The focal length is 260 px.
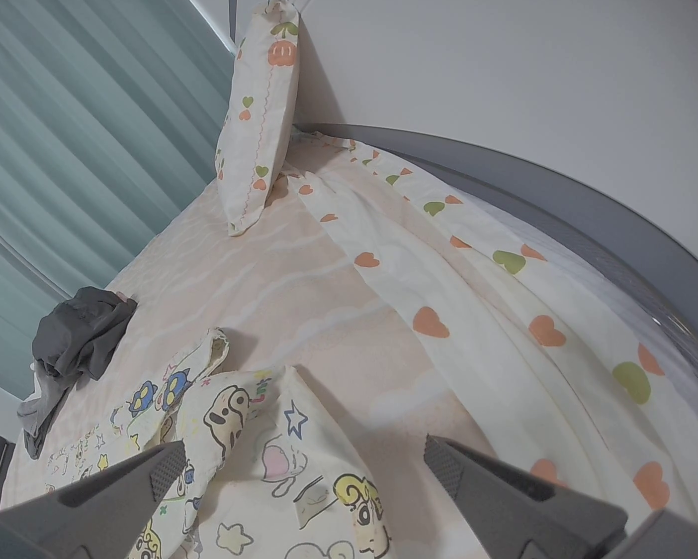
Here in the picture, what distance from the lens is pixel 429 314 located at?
16.1 cm

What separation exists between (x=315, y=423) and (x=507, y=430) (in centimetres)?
10.2

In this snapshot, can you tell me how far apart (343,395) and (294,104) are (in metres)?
0.46

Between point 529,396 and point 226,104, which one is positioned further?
point 226,104

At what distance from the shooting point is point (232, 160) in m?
0.42

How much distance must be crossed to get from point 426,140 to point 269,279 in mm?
253

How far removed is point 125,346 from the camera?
13.67 inches

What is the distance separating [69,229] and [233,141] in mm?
1401

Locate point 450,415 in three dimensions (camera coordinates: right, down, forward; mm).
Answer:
(54, 67, 118)

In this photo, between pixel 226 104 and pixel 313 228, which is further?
pixel 226 104

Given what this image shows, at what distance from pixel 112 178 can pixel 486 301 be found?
5.225 feet

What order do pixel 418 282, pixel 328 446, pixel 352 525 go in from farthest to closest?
pixel 418 282
pixel 328 446
pixel 352 525

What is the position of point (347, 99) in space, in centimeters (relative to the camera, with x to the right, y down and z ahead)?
(0.9, -30.9, 40.5)

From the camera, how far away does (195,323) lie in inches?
11.11

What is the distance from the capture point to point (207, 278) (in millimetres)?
350

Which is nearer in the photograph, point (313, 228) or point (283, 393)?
point (283, 393)

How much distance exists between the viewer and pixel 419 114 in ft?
0.92

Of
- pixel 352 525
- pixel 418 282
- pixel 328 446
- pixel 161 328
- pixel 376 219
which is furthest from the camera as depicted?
pixel 161 328

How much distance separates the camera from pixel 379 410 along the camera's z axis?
5.27 inches

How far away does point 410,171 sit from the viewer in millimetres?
326

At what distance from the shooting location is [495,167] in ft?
0.75

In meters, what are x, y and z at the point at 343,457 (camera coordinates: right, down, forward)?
(0.000, 0.091, 0.115)

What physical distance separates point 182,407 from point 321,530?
13.0 centimetres
